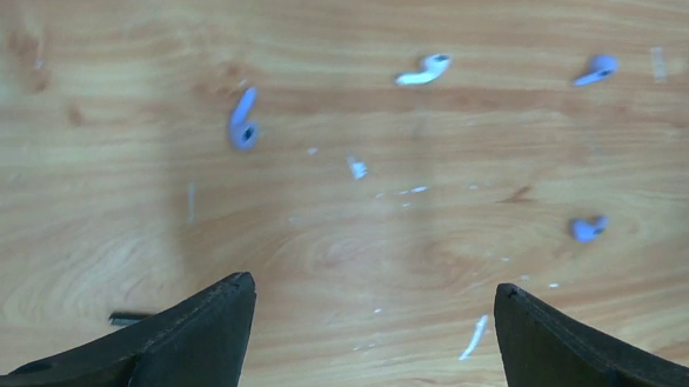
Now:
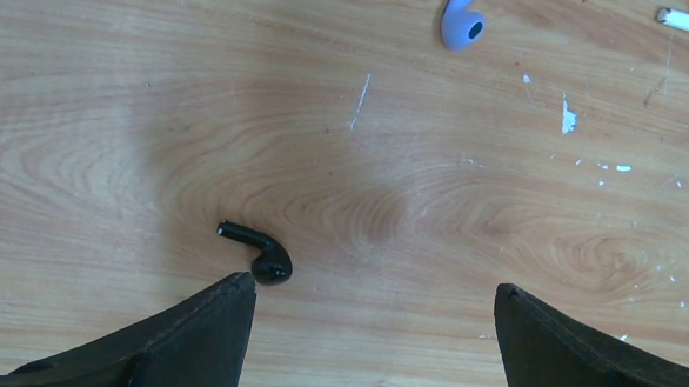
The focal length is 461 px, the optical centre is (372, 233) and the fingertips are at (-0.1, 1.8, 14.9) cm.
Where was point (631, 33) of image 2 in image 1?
[381, 97]
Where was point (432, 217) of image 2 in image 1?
[275, 268]
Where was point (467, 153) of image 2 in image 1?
[286, 214]
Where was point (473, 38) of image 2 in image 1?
[248, 139]
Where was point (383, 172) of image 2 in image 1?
[225, 246]
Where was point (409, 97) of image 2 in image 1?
[226, 189]
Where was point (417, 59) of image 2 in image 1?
[224, 162]
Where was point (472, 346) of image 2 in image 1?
[351, 358]
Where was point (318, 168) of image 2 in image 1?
[173, 257]
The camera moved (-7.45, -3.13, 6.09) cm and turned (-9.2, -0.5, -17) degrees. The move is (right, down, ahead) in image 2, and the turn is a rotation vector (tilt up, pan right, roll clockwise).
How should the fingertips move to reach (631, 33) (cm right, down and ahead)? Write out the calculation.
Same point in image 1: (381, 97)
Lens distortion: small
Corrected for the turn = (381, 97) rotated by (9.2, 0.5, 17) degrees = (439, 23)
Parallax in x = 439 − 631 = -192 px
Pixels from centre = 439 − 372 = 67 px
Depth = (focal length × move right − pixels from centre × move ahead) ÷ parallax = (461 × (-7.45) − 67 × 6.09) ÷ (-192) = (-3434.45 − 408.03) ÷ (-192) = -3842.48 ÷ (-192) = 20.0 cm
Right of the camera ≈ 11.4 cm
Down from the camera ≈ -8.8 cm
From the fingertips = (right, down, depth) − fingertips = (11.4, -8.8, 20.0) − (-0.1, 1.8, 14.9) = (11.5, -10.6, 5.1) cm
Between the fingers? no
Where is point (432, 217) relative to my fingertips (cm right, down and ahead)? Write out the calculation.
Same point in image 1: (275, 268)
Lens distortion: small
Corrected for the turn = (275, 268) rotated by (9.2, 0.5, 17) degrees = (284, 165)
Parallax in x = 284 − 432 = -148 px
Pixels from centre = 284 − 372 = -88 px
Depth = (focal length × move right − pixels from centre × move ahead) ÷ parallax = (461 × (-7.45) − (-88) × 6.09) ÷ (-148) = (-3434.45 − (-535.92)) ÷ (-148) = -2898.53 ÷ (-148) = 19.6 cm
Right of the camera = (x − centre x) × depth ÷ focal length = (432 − 372) × 19.6 ÷ 461 = 2.6 cm
Down from the camera = (y − centre y) × depth ÷ focal length = (217 − 233) × 19.6 ÷ 461 = -0.7 cm
From the fingertips = (right, down, depth) − fingertips = (2.6, -0.7, 19.6) − (-0.1, 1.8, 14.9) = (2.7, -2.5, 4.7) cm
Between the fingers? no
